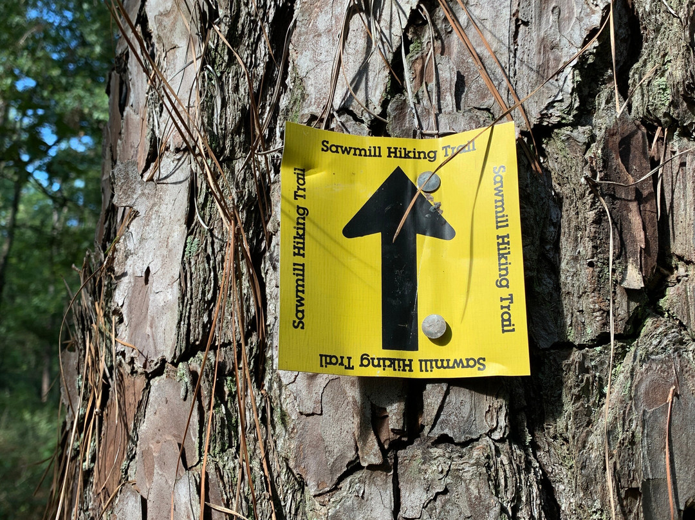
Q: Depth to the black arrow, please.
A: Approximately 33.4cm.
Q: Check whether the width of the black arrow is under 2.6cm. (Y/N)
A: N.
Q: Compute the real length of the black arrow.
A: Approximately 8.4cm.
